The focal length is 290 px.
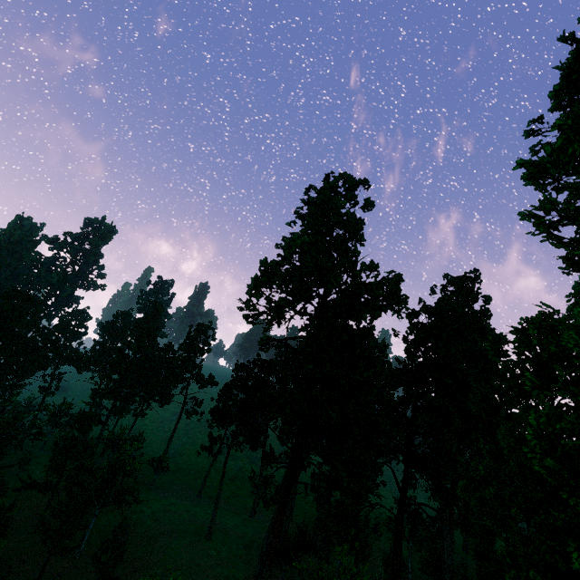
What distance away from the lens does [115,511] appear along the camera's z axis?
3953cm

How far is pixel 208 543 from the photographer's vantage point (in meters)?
36.5

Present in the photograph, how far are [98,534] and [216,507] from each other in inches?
555

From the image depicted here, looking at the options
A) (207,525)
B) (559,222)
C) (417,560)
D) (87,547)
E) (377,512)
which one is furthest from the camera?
(377,512)

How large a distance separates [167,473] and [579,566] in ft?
214

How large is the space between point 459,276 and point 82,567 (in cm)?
5905

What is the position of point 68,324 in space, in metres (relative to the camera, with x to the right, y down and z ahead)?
(-50.91, 8.02, 66.62)

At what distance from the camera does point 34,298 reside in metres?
64.8

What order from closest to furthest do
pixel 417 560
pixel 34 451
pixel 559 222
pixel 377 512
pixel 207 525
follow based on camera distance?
pixel 559 222 → pixel 207 525 → pixel 417 560 → pixel 34 451 → pixel 377 512

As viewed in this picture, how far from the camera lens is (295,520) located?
172ft

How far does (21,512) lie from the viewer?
3969cm

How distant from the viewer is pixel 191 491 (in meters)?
52.5

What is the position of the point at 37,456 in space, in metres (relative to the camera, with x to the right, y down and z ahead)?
(-46.18, 30.43, 53.06)

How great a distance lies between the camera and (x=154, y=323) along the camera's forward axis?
67750 millimetres

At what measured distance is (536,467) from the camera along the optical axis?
6.57 metres

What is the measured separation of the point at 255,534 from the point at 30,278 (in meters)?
81.9

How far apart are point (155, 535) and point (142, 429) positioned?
44705 millimetres

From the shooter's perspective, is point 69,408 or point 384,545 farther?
point 69,408

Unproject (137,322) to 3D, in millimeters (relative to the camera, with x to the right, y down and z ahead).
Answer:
(-34062, 7176, 64688)

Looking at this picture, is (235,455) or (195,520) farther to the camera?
(235,455)

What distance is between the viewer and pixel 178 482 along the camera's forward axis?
54656mm

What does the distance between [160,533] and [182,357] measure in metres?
29.7

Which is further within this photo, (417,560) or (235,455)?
(235,455)
